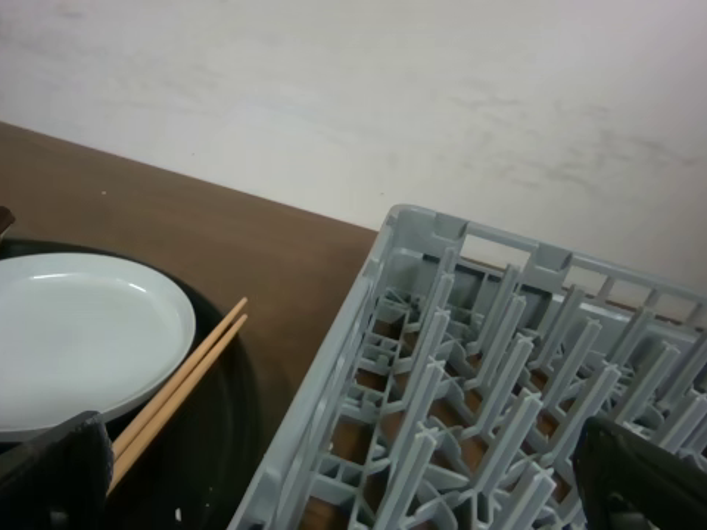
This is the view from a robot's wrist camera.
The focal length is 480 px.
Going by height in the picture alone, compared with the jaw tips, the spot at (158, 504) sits lower.
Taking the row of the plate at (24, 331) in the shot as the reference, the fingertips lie below it.
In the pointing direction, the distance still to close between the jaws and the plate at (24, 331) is 21.3 cm.
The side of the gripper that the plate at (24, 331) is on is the left.
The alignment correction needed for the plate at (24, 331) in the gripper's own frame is 22.3 cm to the left and 11.3 cm down.
